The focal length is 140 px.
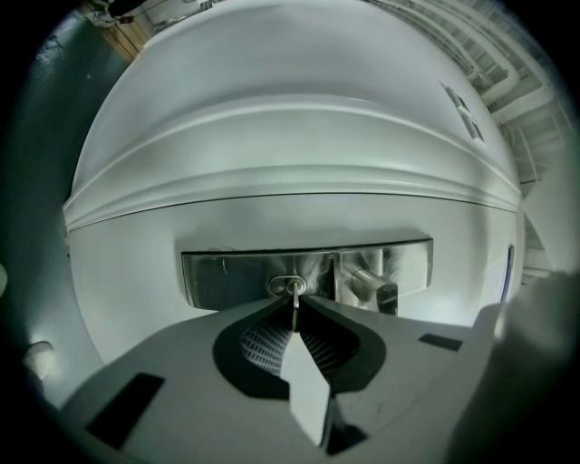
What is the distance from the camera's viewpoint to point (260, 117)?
126mm

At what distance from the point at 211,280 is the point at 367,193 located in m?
0.203

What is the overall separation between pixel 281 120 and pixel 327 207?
11.1cm

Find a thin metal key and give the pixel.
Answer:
[294, 294]

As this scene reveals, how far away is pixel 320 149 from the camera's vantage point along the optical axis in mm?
134

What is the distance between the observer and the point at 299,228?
0.144 metres

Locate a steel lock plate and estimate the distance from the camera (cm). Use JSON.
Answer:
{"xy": [227, 277], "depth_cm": 13.4}

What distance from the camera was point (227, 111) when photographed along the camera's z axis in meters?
0.125

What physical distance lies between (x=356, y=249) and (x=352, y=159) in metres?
0.100

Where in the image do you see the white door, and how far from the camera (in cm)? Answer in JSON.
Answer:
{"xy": [291, 136], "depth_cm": 13.1}

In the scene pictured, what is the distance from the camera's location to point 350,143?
0.131 m

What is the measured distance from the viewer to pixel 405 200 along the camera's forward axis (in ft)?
0.475

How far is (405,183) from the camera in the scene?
14.2 cm

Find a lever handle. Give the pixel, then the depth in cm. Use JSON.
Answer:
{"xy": [373, 288], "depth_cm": 8.8}

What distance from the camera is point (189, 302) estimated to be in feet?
0.440

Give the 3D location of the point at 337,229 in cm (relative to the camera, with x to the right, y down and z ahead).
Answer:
(4.9, -0.2, 14.4)

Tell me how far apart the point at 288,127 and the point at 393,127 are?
13.2 centimetres

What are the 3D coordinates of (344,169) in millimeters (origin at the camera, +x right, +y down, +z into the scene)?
(58, -69, 139)
